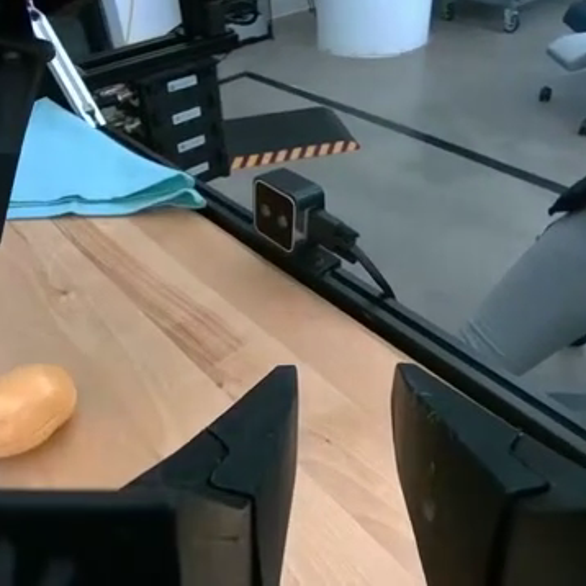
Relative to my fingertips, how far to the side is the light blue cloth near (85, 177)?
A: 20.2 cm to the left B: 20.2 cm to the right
A
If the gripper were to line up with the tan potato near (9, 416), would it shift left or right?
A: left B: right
A
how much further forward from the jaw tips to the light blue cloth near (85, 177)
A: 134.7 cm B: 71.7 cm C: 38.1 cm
C
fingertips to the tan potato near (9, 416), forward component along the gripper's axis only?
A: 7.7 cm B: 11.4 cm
B
